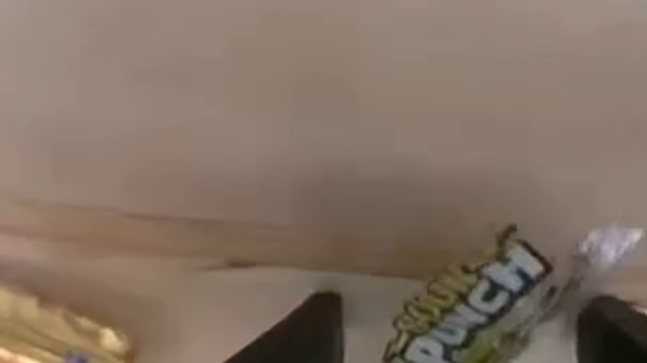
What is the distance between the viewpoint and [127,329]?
0.112m

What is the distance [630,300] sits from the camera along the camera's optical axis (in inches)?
3.84

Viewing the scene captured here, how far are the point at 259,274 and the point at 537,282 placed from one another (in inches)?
1.60

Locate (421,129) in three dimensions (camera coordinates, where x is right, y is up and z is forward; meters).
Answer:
(0.013, 0.007, 0.087)

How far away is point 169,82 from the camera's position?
0.286ft

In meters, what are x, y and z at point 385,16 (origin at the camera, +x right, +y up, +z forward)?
(0.007, 0.019, 0.079)

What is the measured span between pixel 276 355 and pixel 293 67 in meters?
0.034

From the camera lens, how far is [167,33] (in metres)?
0.084

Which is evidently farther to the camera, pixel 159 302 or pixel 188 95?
pixel 159 302

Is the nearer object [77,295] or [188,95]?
[188,95]

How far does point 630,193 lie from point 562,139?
0.013 metres

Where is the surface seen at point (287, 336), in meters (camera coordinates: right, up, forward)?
(-0.004, -0.019, 0.087)

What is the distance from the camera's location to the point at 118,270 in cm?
10.6

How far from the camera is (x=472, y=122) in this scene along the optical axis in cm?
8.5

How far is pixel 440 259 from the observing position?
98 mm

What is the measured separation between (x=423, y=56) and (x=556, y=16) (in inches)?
0.62

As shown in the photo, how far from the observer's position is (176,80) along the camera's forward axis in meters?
0.087

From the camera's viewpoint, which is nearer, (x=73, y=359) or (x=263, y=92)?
(x=263, y=92)

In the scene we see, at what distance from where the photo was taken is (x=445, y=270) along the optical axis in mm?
98

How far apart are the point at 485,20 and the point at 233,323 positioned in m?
0.061

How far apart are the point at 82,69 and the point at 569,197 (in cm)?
6.4
